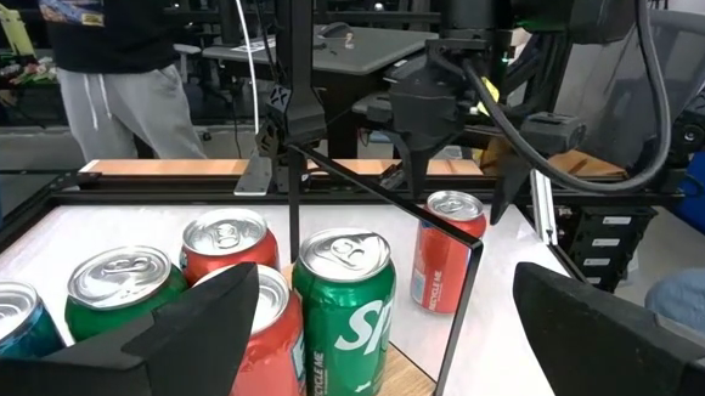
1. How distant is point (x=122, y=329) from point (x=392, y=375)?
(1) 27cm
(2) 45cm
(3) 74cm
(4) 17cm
(1) 27cm
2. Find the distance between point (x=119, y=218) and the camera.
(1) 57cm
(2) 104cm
(1) 57cm
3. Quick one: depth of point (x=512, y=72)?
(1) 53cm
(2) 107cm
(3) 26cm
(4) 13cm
(1) 53cm
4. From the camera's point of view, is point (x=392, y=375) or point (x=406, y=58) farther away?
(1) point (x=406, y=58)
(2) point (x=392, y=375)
(1) point (x=406, y=58)
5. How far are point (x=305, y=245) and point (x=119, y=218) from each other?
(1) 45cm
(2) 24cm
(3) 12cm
(1) 45cm
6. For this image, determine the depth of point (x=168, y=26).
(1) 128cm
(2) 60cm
(1) 128cm
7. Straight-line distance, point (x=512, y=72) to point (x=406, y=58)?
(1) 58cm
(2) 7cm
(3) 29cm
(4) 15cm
(1) 58cm
